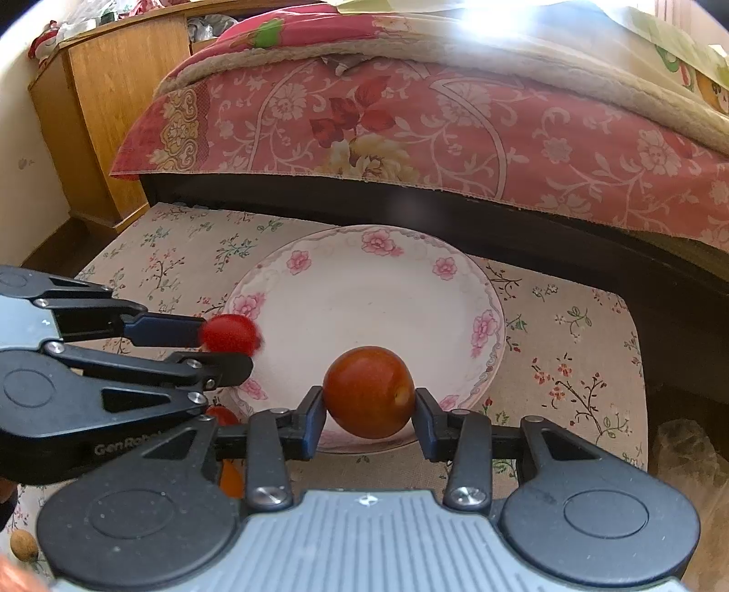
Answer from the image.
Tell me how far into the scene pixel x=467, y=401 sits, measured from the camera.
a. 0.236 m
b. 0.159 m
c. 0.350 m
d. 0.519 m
b. 0.159 m
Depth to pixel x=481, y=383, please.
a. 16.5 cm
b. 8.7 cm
a. 16.5 cm
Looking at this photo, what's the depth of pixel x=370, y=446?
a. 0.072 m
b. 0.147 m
b. 0.147 m
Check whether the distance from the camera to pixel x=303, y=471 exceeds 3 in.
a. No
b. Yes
b. Yes
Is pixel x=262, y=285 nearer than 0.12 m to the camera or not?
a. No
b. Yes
a. No
